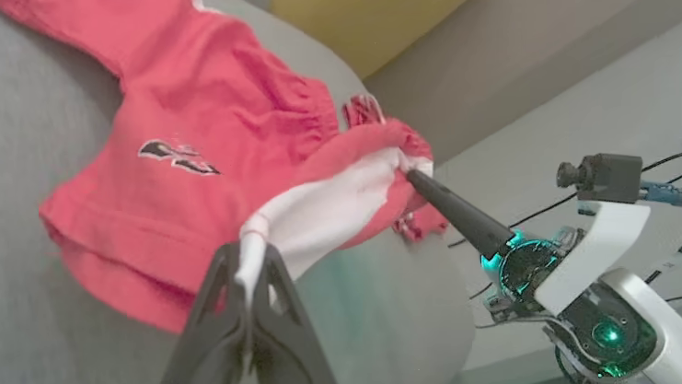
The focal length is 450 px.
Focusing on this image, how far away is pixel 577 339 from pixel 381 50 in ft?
2.521

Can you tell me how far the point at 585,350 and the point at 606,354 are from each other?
0.040 feet

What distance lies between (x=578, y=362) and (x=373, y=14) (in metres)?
0.732

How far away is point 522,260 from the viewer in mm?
335

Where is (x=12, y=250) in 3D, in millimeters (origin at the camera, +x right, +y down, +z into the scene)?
(-154, 27, 185)

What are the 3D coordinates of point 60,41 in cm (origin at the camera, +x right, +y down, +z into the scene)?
(-18.8, -10.3, 27.7)

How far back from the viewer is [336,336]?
366mm

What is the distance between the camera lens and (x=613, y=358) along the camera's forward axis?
322 millimetres

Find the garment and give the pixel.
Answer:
(181, 110)

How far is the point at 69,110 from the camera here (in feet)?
0.828

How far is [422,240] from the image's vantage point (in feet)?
2.001

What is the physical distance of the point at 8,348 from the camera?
165 mm

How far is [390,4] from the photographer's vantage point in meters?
0.899

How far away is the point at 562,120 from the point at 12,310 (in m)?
1.064

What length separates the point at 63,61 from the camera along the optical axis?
10.61 inches
